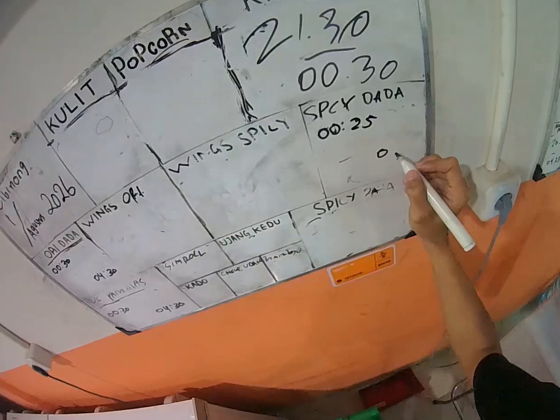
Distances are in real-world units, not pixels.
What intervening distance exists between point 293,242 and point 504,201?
13.03 inches

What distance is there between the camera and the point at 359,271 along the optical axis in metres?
0.475

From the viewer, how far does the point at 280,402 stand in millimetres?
1267

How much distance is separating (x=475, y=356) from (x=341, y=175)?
0.353 m

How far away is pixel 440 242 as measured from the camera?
1.001 ft

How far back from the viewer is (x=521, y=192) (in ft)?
1.354

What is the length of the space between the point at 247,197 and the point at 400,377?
52.92 inches

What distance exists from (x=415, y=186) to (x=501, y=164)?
21.3cm

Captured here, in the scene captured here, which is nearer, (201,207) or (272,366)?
(201,207)

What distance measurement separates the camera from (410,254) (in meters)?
0.466

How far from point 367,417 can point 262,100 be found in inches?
36.40

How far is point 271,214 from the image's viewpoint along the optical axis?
0.345m

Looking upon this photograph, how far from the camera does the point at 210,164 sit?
286 mm

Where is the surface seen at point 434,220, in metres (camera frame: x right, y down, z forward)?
(0.174, 0.008, 0.283)

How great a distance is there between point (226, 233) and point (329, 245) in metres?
0.149

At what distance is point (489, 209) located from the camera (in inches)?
13.42

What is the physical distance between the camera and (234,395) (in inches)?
46.19

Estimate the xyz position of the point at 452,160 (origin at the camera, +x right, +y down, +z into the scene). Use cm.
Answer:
(18.4, -6.0, 25.8)

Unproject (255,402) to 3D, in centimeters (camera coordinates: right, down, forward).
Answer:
(-17.3, 100.4, 123.0)
